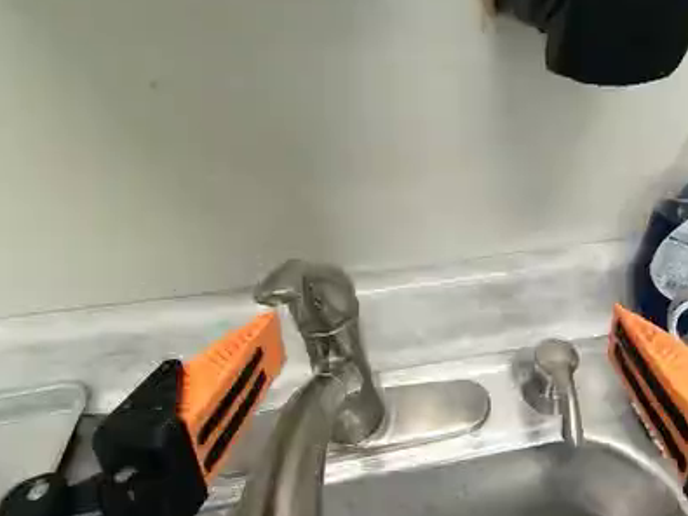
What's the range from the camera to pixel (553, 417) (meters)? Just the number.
0.382
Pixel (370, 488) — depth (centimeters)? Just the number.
39.8
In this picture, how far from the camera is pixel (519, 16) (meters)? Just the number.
0.244
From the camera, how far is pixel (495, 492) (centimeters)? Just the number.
40.5
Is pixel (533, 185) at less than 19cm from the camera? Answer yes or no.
No
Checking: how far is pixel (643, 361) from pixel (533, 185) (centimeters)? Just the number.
27.0
